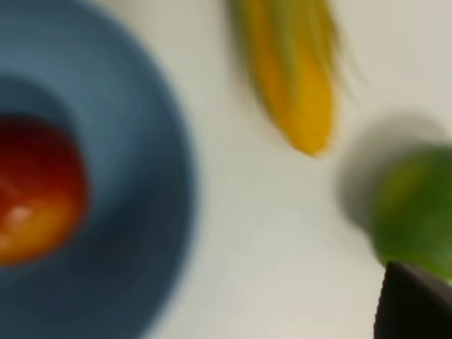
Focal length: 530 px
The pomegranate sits 14.3 centimetres from the gripper's fingertips.
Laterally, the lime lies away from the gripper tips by 12.8 centimetres to the right.
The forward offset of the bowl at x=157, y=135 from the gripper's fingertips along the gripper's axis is 15.2 centimetres.
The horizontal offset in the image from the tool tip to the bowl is 0.7 centimetres to the left.
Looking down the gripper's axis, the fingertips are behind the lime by 14.2 centimetres.
